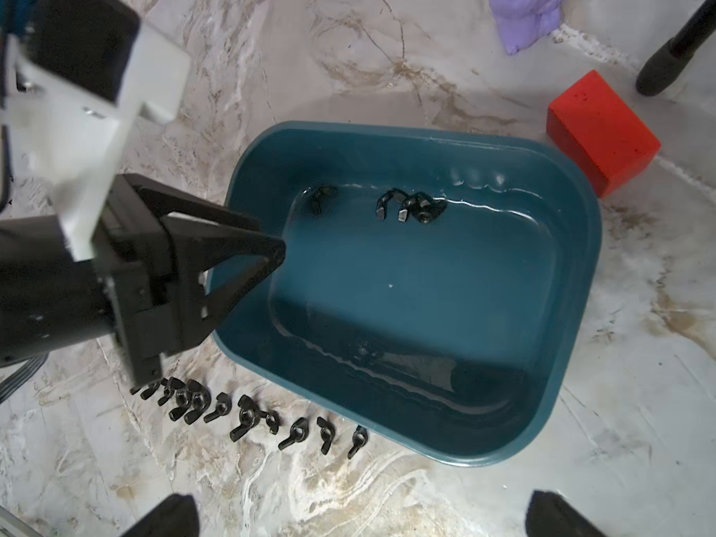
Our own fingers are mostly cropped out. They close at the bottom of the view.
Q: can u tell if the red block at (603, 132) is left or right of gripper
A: right
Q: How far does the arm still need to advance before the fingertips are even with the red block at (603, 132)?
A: 0.16 m
